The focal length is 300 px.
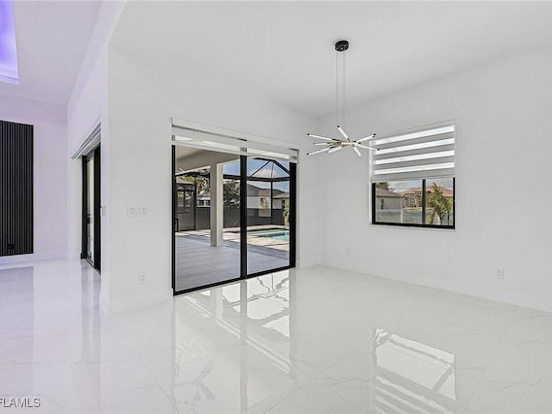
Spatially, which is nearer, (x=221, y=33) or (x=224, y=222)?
(x=221, y=33)

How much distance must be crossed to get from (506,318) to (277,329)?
8.06ft

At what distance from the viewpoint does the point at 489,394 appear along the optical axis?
1.93 m

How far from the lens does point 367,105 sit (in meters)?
5.17

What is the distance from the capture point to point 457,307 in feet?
11.6

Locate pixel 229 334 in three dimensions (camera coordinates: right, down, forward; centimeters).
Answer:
(-43, 120, 287)

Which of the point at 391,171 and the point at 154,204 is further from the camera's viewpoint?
the point at 391,171

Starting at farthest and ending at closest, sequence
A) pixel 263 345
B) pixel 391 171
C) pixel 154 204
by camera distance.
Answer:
pixel 391 171 > pixel 154 204 > pixel 263 345

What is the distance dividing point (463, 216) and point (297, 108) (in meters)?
3.22

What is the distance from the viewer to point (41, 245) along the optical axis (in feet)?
21.5

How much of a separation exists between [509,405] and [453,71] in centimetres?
384

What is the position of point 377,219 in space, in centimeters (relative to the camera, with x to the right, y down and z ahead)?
(173, 21, 513)

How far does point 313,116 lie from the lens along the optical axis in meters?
5.93

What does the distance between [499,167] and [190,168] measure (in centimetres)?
409

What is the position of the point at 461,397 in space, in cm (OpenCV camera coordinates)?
(118, 121, 190)

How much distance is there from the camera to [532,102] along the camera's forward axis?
3.45m

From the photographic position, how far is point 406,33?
3114 millimetres

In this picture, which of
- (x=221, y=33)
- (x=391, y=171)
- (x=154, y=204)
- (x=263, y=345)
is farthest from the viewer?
(x=391, y=171)

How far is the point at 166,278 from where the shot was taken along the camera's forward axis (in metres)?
3.91

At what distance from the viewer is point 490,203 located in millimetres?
3795

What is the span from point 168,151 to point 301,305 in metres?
2.56

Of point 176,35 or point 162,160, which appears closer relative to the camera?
point 176,35

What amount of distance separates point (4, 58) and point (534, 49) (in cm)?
785
